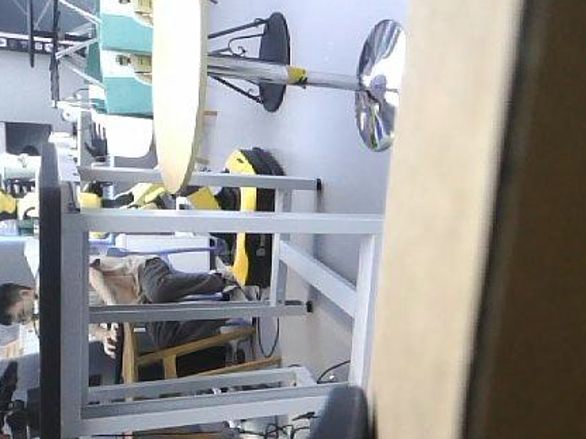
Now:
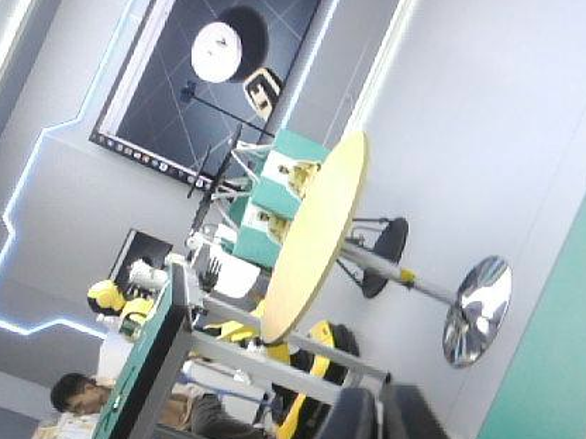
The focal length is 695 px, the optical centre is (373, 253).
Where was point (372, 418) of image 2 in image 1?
on the gripper
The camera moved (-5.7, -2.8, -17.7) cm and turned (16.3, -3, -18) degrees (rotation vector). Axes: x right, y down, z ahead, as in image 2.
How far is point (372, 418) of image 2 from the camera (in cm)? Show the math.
Same point in image 1: it moves with the camera, so can't triangulate
Depth ≈ 10.3 cm
